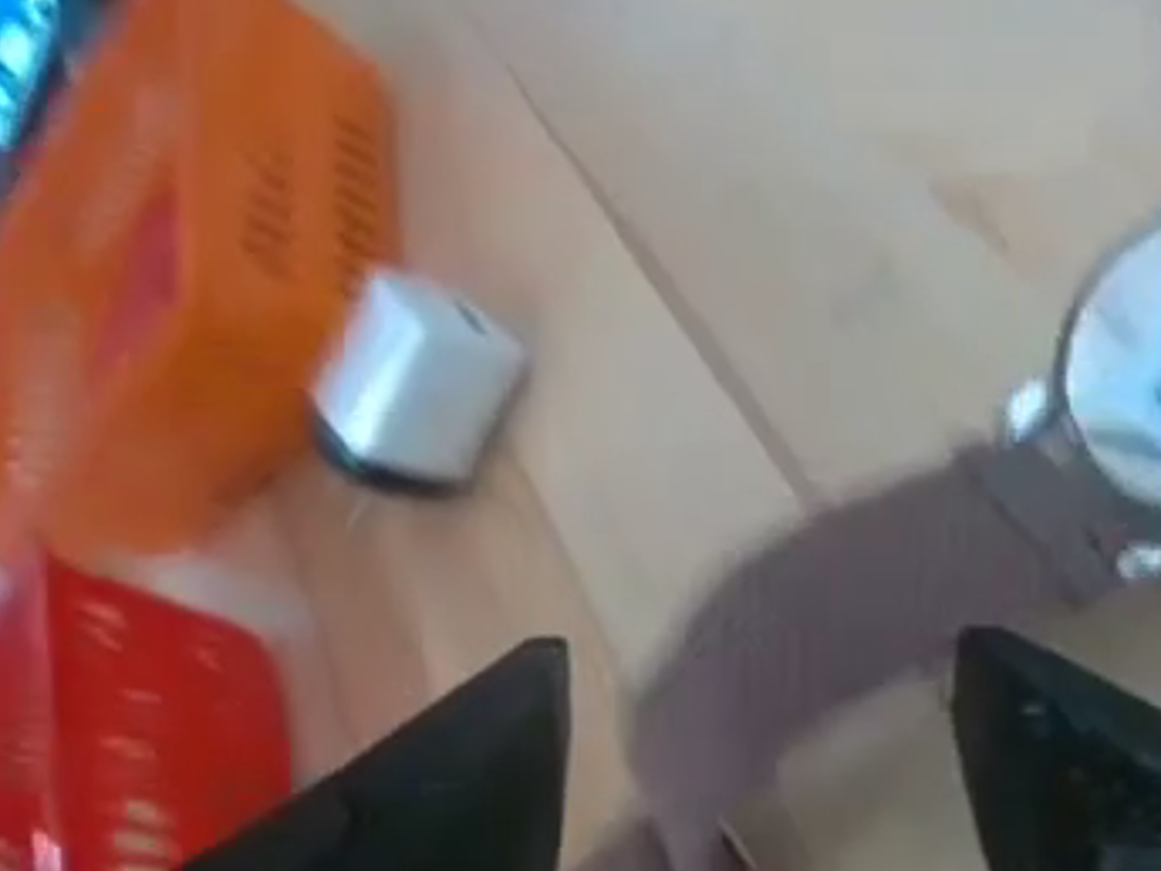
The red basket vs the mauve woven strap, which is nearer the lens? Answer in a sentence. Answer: The mauve woven strap is nearer the lens.
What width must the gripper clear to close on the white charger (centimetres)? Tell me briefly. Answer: About 3.2cm.
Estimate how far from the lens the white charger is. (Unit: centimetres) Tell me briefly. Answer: Close to 19.8cm.
